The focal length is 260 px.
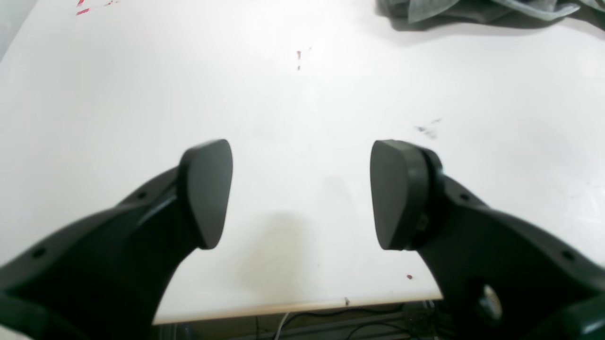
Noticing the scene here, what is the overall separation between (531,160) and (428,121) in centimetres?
6.1

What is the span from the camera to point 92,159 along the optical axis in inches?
8.88

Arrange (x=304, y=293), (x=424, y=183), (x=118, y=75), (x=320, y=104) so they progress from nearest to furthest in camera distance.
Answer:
(x=424, y=183) < (x=304, y=293) < (x=320, y=104) < (x=118, y=75)

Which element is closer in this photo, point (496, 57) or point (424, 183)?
point (424, 183)

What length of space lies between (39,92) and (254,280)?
0.338 meters

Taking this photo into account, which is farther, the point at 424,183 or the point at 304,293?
the point at 304,293

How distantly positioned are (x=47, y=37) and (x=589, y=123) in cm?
56.2

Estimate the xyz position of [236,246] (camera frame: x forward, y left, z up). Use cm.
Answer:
(16.1, 4.5, -4.6)

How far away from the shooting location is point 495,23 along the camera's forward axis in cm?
19.1

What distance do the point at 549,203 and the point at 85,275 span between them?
194 mm

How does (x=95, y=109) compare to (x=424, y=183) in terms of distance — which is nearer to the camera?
(x=424, y=183)

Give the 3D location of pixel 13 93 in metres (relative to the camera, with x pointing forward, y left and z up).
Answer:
(0.296, 0.347, 0.094)

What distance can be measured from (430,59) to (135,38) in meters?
0.309

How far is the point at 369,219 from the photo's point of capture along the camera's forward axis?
0.149 m

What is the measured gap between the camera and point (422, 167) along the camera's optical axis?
2.96 inches

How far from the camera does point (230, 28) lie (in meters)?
0.259

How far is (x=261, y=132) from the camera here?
0.195 meters

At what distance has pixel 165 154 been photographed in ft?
0.685

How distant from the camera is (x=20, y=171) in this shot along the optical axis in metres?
0.238

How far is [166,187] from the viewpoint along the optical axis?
77mm

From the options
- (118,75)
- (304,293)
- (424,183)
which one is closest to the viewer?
(424,183)

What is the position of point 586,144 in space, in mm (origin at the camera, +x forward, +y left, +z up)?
(144, -159, 16)

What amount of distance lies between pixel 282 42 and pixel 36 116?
0.900 feet
